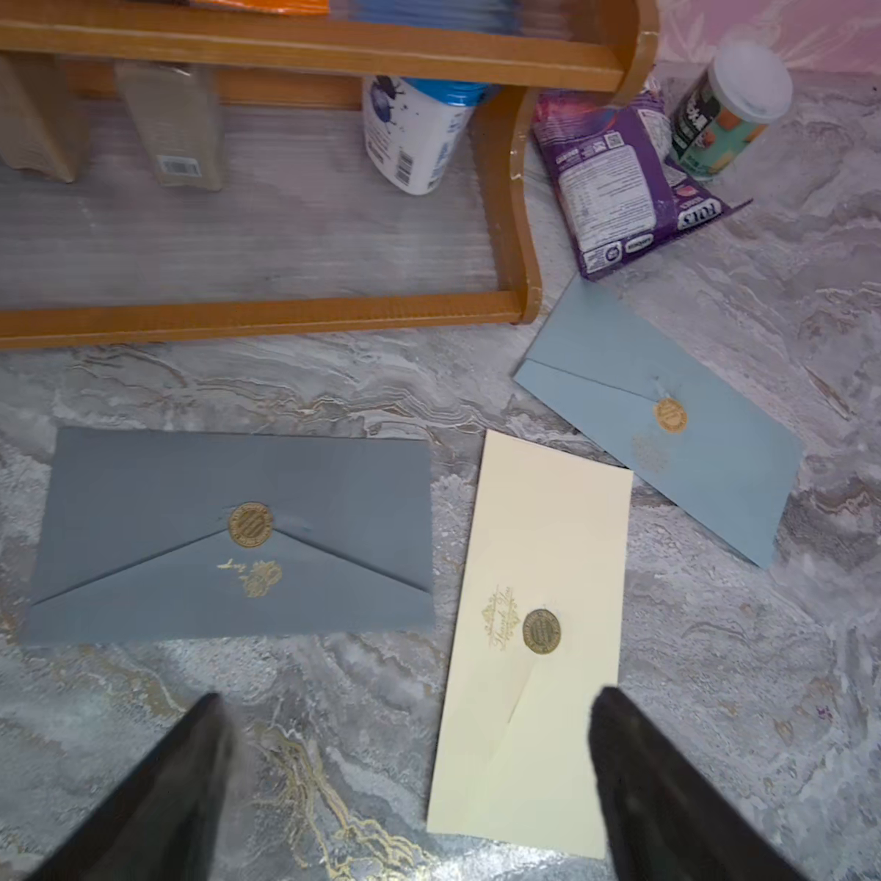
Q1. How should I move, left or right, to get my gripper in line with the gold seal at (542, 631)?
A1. Right

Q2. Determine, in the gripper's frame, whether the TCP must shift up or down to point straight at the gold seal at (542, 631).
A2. Down

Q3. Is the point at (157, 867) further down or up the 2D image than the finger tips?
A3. Down

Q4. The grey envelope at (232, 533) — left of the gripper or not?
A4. Yes

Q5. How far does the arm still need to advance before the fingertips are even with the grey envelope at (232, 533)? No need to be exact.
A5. 17 centimeters

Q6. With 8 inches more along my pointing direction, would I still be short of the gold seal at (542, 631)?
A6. No

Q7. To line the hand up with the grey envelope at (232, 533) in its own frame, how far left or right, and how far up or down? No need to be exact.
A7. Left: 11 centimeters / down: 9 centimeters

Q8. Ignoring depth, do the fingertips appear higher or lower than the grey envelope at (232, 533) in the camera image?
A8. Lower

